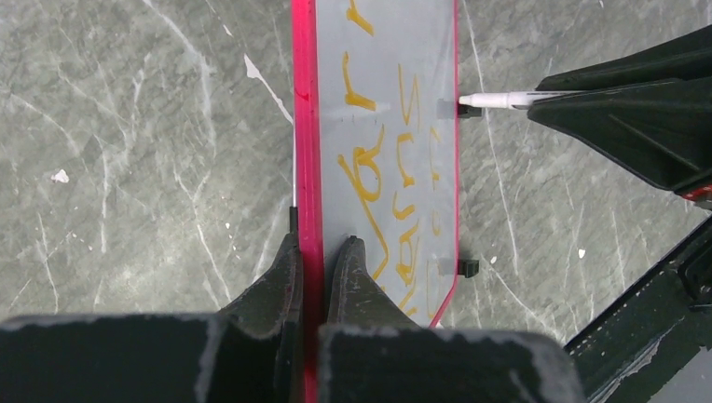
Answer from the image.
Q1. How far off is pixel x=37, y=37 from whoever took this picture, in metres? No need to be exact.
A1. 0.30 metres

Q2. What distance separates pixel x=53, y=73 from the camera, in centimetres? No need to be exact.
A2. 31 centimetres

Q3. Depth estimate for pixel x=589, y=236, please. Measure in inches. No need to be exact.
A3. 17 inches

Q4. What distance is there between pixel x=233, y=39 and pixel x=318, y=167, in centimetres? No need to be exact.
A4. 27 centimetres

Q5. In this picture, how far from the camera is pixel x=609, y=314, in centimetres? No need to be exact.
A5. 46 centimetres

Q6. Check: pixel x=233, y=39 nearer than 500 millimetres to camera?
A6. yes

